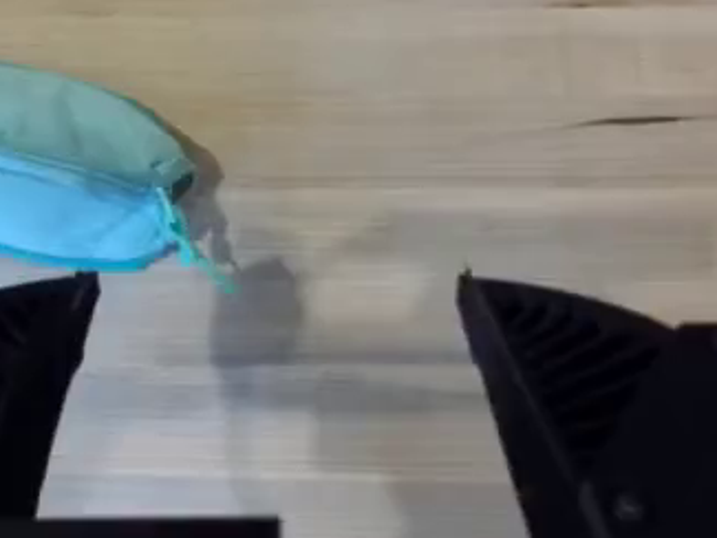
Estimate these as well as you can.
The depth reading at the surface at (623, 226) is 416 mm.
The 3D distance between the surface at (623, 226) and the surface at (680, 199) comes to 31 mm.
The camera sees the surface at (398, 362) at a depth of 410 mm.
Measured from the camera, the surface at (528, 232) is 414 mm away.
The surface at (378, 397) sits 410 mm from the camera.
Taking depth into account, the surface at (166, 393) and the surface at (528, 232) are 199 mm apart.
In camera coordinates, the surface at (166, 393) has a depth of 404 mm.
